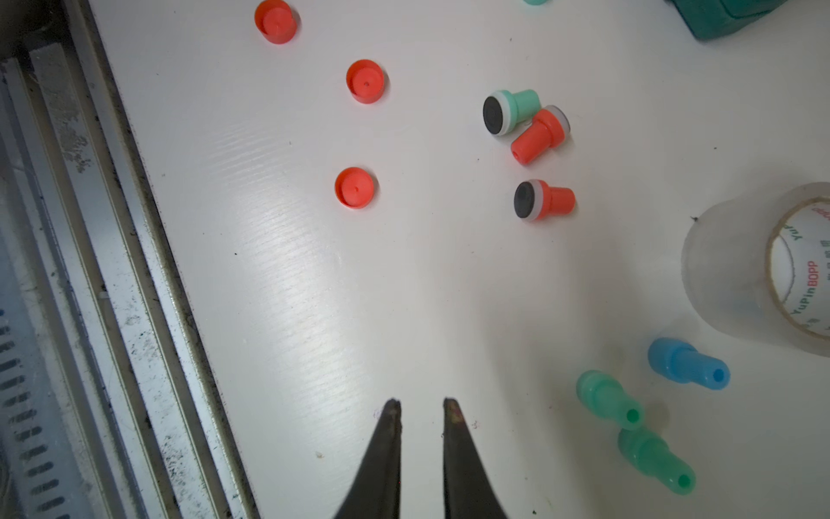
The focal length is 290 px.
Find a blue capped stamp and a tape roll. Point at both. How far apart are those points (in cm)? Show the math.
Blue capped stamp: at (686, 364), depth ≈ 18.6 cm
Tape roll: at (736, 265), depth ≈ 18.0 cm
Offset in the image plane ≈ 6.4 cm
Depth offset = 18.6 − 18.0 = 0.6 cm
Total distance = √(offset in the image plane² + depth offset²) = √(6.4² + 0.6²) = 6.4 cm
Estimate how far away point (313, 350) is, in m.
0.201
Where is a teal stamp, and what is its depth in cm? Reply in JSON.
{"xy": [511, 110], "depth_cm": 19.3}
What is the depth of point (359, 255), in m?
0.205
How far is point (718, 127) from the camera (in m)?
0.223
